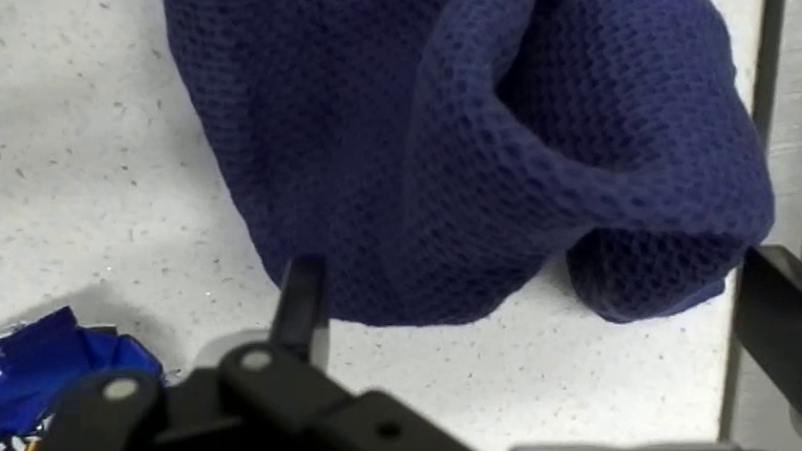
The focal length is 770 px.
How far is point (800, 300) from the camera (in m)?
0.137
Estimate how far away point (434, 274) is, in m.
0.199
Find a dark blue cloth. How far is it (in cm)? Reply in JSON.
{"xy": [450, 44], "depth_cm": 17.8}
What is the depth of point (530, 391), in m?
0.366
